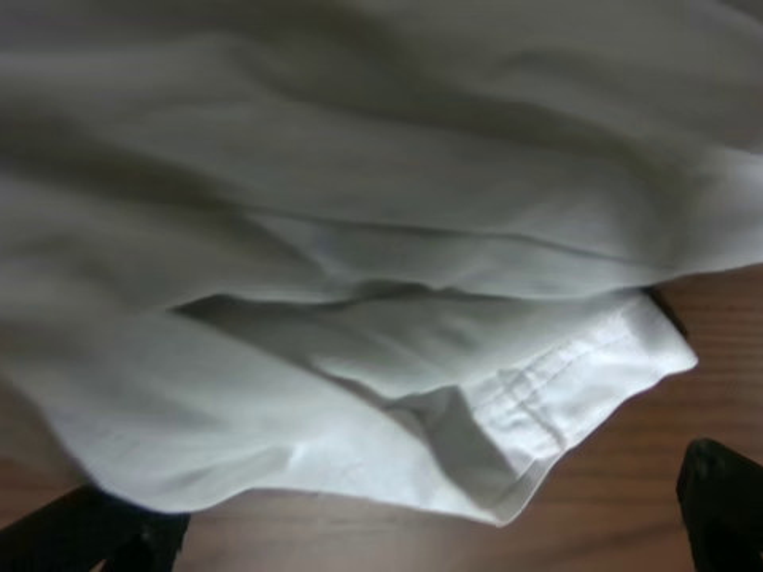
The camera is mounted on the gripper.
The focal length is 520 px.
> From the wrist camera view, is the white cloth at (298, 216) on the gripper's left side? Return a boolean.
true
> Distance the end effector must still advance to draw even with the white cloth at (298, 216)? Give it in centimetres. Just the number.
1.7
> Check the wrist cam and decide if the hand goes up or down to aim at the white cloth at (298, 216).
up
